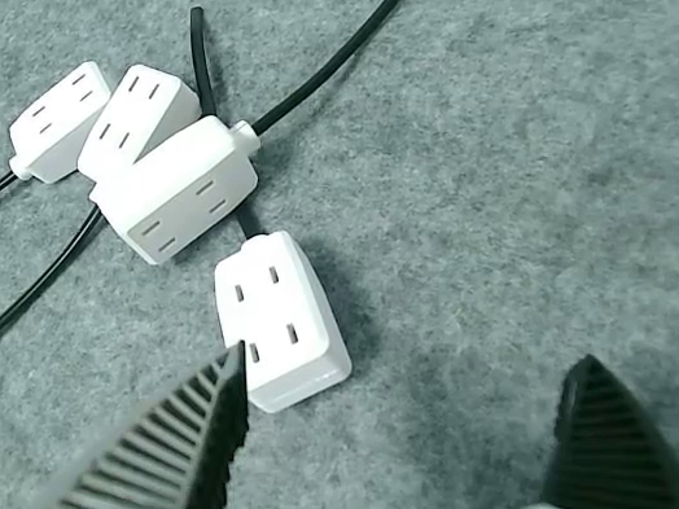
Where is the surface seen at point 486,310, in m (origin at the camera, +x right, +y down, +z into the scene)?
(0.039, 0.015, 0.161)

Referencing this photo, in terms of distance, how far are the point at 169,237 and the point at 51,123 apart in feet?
0.275

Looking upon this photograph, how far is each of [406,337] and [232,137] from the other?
0.080 m

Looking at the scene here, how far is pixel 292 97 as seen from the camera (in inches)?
7.99

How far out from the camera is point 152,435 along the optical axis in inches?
3.65

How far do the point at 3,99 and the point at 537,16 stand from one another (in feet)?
0.788

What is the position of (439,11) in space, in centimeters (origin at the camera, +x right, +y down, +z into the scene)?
(3.5, -8.4, 20.7)

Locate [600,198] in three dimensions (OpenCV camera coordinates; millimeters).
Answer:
(70, -15, 164)

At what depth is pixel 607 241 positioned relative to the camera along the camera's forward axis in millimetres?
160

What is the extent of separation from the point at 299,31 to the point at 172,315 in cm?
12.1

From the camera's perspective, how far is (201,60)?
0.230 metres

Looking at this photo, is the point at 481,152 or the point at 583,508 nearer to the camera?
the point at 583,508

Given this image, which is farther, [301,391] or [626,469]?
[301,391]

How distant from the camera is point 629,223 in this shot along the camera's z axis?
0.160 metres

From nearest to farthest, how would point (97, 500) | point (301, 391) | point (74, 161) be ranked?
point (97, 500) < point (301, 391) < point (74, 161)

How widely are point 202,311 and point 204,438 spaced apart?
96mm

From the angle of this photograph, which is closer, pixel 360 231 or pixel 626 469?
pixel 626 469

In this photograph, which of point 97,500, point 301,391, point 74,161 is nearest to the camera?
point 97,500

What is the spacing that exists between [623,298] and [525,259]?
2.5 cm

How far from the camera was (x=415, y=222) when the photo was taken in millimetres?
177

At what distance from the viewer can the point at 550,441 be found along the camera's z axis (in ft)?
0.479

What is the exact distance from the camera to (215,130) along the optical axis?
7.14 inches

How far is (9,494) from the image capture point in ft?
0.594
